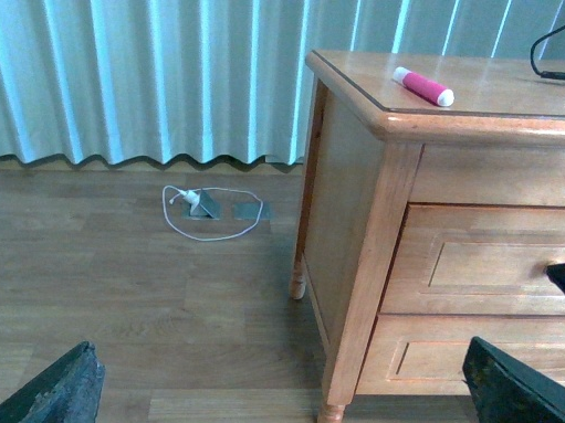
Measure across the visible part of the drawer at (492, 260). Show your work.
Actual size ≈ 19.5 cm
Endpoints: (394, 259), (561, 262)
Size in pixels = √((561 - 394)² + (262 - 259)²) = 167 px
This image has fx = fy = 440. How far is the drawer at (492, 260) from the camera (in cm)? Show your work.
Distance from the camera = focal length · actual size / size in pixels = 440 · 19.5 / 167 = 51.4 cm
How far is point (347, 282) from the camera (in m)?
0.524
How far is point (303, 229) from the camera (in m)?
0.880
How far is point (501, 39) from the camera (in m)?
1.374
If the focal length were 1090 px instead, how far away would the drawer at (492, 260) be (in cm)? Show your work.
Distance from the camera = focal length · actual size / size in pixels = 1090 · 19.5 / 167 = 127.3 cm
